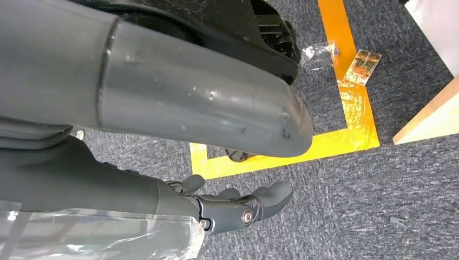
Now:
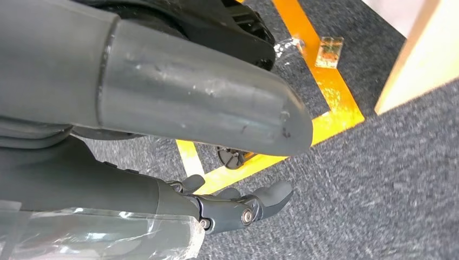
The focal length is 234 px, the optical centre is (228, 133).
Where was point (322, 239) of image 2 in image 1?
[305, 250]
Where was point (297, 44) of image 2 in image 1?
[331, 51]
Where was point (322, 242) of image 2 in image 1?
[304, 253]
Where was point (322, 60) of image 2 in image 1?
[353, 74]
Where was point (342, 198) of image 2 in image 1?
[335, 217]
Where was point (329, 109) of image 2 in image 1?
[346, 126]
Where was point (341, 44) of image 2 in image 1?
[377, 61]
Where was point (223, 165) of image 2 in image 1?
[227, 155]
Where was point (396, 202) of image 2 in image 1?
[388, 235]
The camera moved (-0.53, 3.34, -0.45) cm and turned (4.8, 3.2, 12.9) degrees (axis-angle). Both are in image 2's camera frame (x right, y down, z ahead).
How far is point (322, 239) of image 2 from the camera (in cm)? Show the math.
Match in image 1: (305, 250)
Lens distortion: small
With the camera's turn undone = (305, 250) rotated by (-4.8, -3.2, -12.9) degrees = (321, 253)
Disparity in y = 253 − 239 = 14 px
Pixels from centre = 253 − 133 = 120 px
Depth = (focal length × move down − pixels from centre × move ahead) / disparity = (234 × 3.34 − 120 × (-0.45)) / 14 = (781.56 − (-54)) / 14 = 835.56 / 14 = 59.7 cm
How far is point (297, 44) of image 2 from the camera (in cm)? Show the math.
Match in image 1: (331, 51)
Lens distortion: small
With the camera's turn undone = (331, 51) rotated by (-4.8, -3.2, -12.9) degrees = (296, 55)
Disparity in y = 55 − 44 = 11 px
Pixels from centre = 55 − 133 = -78 px
Depth = (focal length × move down − pixels from centre × move ahead) / disparity = (234 × 3.34 − (-78) × (-0.45)) / 11 = (781.56 − 35.1) / 11 = 746.46 / 11 = 67.9 cm
